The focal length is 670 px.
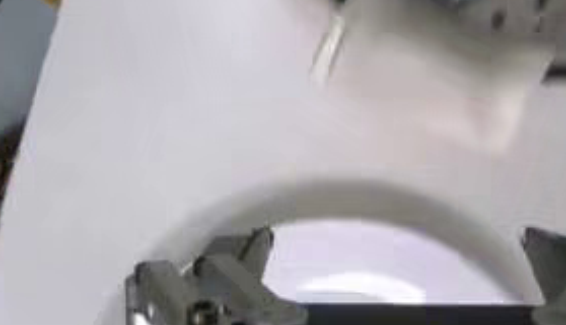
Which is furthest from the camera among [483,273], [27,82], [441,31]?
[27,82]

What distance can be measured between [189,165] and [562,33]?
0.839 ft

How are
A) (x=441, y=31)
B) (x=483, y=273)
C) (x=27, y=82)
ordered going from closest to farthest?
1. (x=441, y=31)
2. (x=483, y=273)
3. (x=27, y=82)

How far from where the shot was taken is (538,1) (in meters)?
0.31

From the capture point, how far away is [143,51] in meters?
0.46

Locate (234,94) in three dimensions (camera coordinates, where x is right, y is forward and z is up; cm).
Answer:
(-3.2, 45.7, 4.7)

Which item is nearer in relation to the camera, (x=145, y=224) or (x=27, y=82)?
(x=145, y=224)

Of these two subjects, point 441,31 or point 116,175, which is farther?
point 116,175

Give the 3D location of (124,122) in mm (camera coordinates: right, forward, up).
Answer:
(-103, 458, 28)

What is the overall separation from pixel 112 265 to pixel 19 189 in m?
0.08

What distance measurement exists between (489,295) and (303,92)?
7.18 inches

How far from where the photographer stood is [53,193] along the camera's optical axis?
45.8 cm

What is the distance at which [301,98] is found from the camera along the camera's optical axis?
0.46 meters

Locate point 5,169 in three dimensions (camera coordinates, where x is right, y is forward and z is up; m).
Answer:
(-0.460, 1.187, -0.007)

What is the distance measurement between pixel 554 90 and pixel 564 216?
0.09 meters

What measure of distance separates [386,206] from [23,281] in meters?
0.24

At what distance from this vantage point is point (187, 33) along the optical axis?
1.501ft

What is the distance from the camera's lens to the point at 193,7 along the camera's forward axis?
0.46m

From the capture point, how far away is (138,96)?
18.02 inches

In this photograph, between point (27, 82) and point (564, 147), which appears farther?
point (27, 82)

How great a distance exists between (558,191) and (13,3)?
2.618 ft

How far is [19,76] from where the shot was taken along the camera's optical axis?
0.97m

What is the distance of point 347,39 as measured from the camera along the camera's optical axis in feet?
0.84
